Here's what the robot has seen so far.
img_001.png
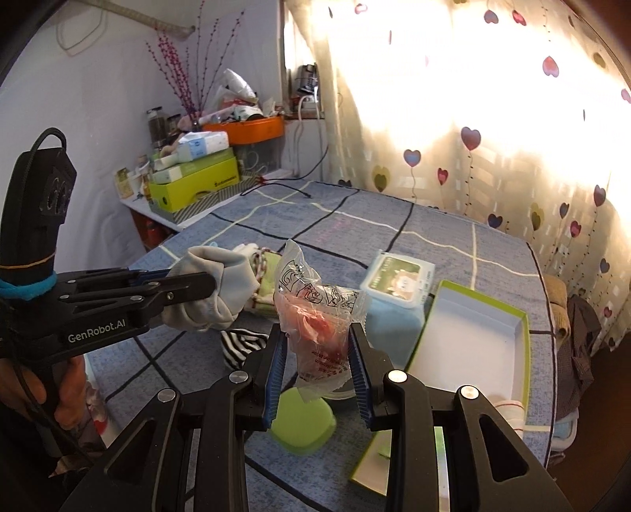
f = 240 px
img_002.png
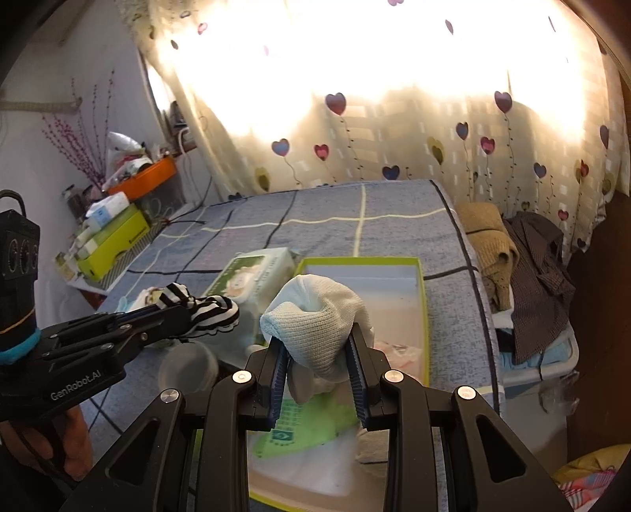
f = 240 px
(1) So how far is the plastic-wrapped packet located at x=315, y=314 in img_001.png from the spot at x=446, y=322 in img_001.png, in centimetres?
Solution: 25.8 centimetres
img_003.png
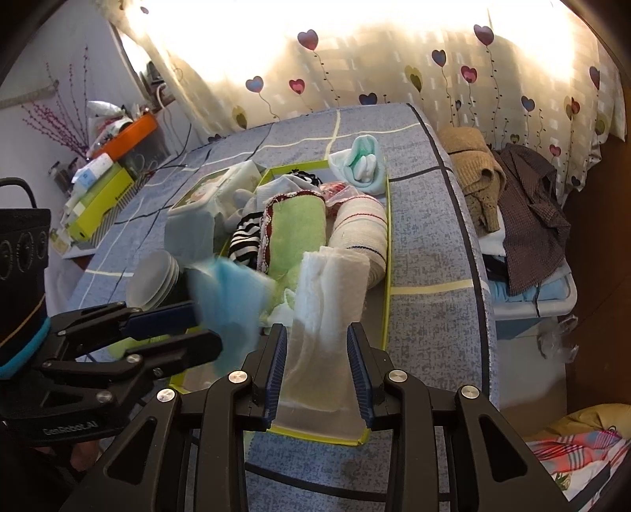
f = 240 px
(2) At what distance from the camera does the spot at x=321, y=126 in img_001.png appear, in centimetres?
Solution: 71.7 centimetres
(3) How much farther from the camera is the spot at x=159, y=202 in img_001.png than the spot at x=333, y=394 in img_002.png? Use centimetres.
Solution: 40.0 centimetres
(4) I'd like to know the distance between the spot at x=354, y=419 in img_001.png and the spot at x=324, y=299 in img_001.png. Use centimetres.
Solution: 16.4 centimetres
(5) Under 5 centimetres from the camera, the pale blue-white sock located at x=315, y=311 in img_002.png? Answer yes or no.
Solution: no
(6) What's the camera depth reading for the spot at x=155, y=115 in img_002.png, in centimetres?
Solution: 62.1 centimetres
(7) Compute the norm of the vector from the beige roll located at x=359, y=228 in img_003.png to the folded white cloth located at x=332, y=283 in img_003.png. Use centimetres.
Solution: 5.6 centimetres
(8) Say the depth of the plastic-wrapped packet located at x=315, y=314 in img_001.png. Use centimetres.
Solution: 11.1 centimetres
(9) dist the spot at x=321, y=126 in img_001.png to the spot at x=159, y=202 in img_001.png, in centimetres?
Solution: 57.4 centimetres
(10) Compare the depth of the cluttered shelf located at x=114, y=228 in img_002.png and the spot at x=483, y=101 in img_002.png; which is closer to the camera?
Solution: the spot at x=483, y=101 in img_002.png
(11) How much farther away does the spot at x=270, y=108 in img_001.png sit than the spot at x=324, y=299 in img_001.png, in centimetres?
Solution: 58.3 centimetres
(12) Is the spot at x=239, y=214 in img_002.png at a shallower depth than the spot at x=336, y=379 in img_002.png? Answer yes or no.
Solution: no
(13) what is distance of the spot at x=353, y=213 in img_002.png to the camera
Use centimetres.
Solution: 45.3 centimetres
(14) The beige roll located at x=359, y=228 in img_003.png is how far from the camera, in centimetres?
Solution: 17.1 centimetres
